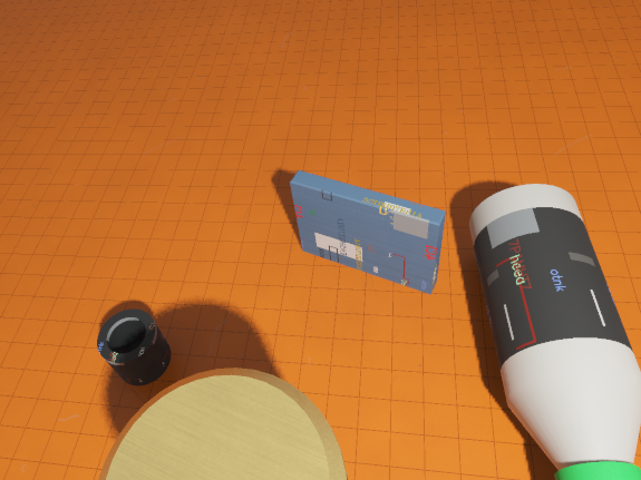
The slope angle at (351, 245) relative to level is 90 degrees.
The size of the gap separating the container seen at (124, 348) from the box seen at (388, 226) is 93 millimeters.
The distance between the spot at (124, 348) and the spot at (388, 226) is 154 millimeters.
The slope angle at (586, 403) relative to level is 28 degrees.
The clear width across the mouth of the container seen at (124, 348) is 20 millimeters.
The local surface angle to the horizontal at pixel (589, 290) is 22 degrees.
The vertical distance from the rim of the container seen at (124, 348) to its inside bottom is 24 millimeters.
